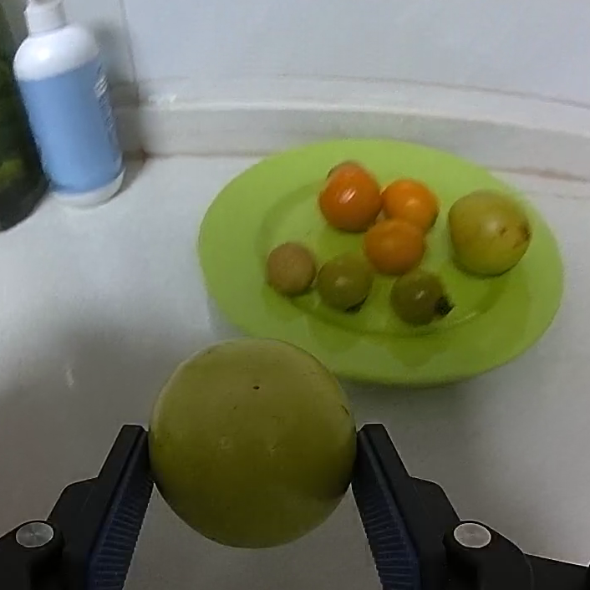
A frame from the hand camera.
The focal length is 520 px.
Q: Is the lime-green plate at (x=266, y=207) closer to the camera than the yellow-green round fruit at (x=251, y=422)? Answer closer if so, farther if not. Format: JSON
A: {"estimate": "farther"}
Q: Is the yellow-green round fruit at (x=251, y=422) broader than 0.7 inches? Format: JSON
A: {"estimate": true}
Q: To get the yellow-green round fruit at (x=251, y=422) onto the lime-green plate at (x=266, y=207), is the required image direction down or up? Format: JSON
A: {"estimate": "up"}
